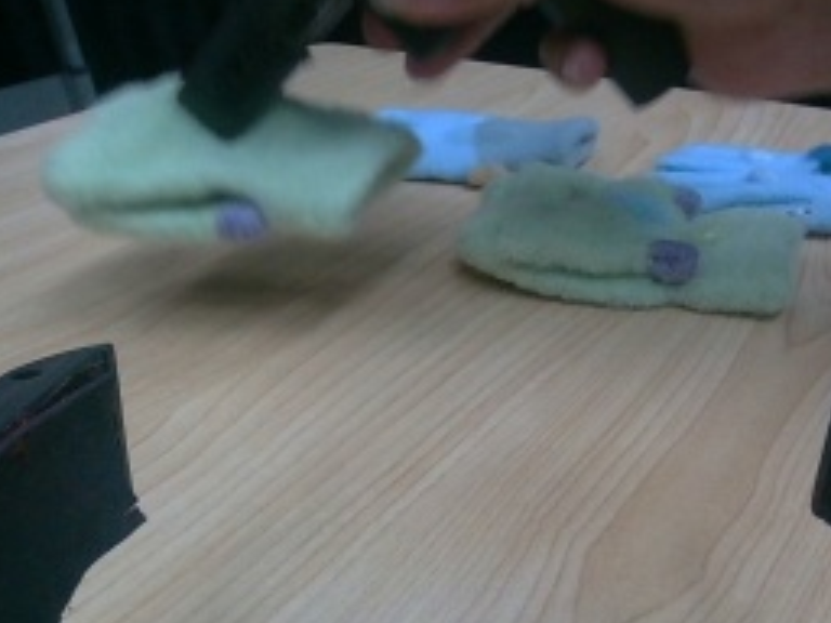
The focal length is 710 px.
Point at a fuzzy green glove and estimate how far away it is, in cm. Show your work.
Location: (150, 180)
Edges: (67, 139), (369, 200)
Size in the image = sqrt((369 - 67)^2 + (200 - 139)^2) = 308 px
Real size ≈ 10.2 cm
Distance = focal length * real size / size in the image = 710 * 10.2 / 308 = 23.5 cm
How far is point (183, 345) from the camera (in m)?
0.24
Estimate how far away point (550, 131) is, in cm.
33.6
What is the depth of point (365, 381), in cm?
21.4
